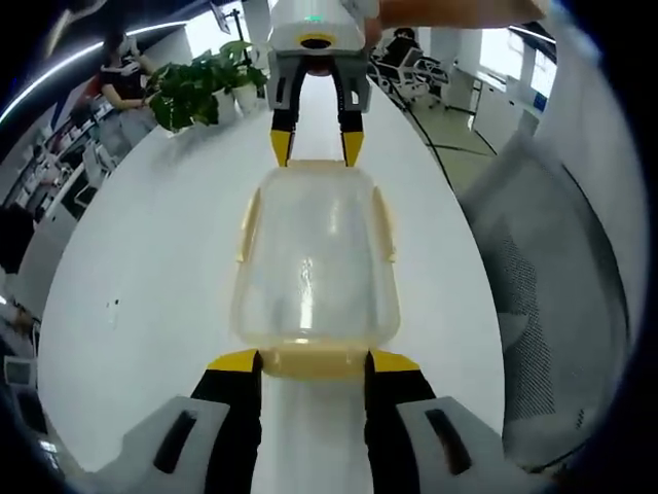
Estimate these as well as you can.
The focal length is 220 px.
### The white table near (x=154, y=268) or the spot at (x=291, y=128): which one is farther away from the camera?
The white table near (x=154, y=268).

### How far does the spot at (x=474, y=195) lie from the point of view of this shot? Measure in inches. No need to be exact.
Approx. 11 inches.

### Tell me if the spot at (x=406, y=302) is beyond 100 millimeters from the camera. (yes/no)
Yes.

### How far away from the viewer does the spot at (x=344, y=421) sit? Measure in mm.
Approx. 164 millimeters.

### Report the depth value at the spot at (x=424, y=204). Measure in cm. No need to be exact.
Approx. 31 centimeters.

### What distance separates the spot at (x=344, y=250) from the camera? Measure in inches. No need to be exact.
Approx. 8 inches.

